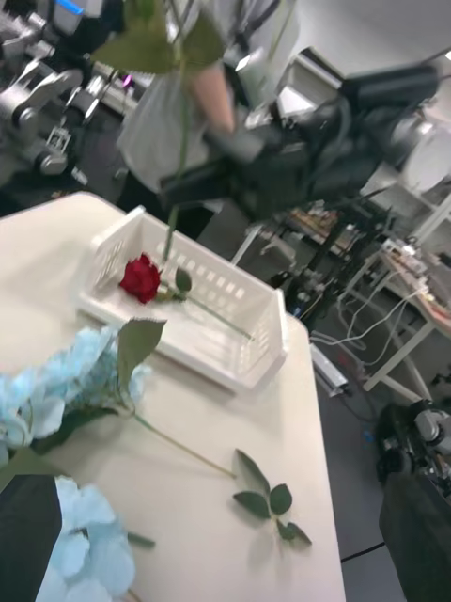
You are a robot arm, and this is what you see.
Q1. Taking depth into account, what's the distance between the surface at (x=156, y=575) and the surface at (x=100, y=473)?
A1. About 11.7 cm.

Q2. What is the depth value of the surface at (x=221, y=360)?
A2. Approximately 69.8 cm.

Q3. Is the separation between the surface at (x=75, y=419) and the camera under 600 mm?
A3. Yep

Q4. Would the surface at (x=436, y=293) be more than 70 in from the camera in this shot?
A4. Yep

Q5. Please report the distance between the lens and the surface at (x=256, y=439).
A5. Close to 58.8 cm.

